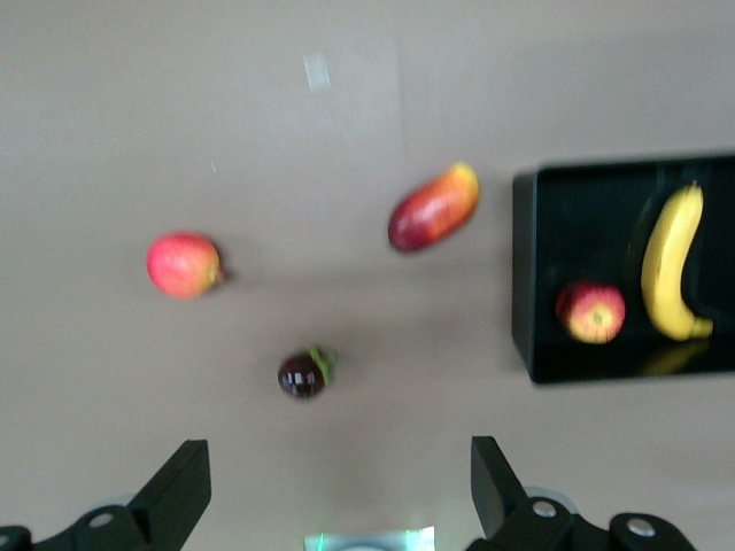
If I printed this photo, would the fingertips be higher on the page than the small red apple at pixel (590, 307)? Nope.
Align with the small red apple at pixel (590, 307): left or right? Right.
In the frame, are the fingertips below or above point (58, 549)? Above.
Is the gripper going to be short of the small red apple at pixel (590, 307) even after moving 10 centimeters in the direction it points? Yep.
